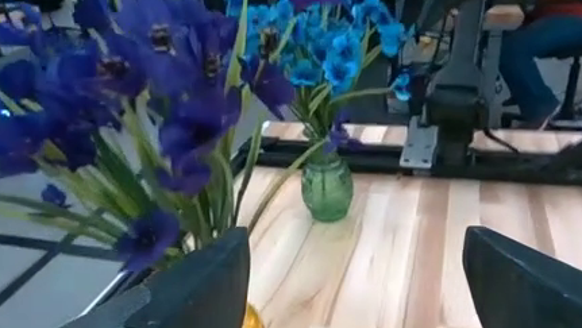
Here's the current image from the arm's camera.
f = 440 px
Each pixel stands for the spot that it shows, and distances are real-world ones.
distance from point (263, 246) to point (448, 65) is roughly 373 mm
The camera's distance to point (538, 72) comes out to 2156 mm.
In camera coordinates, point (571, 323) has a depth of 65 mm.
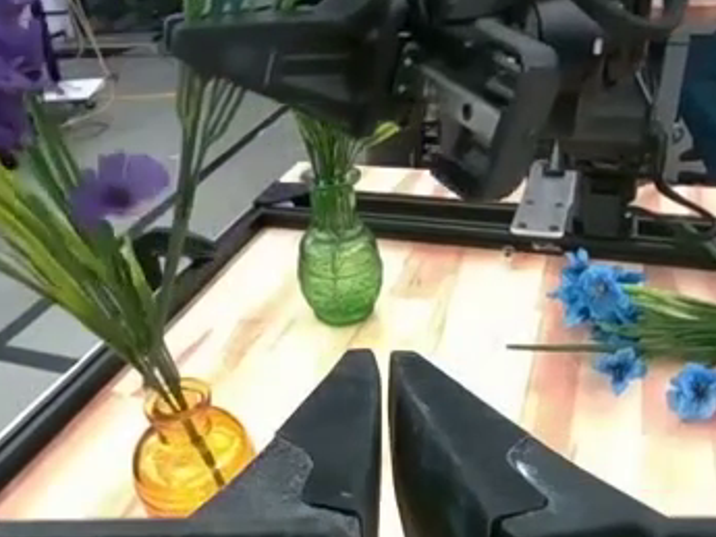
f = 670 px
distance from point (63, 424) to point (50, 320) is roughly 1918 mm
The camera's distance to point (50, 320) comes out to 2233 mm.
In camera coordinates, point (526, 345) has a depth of 555 mm.
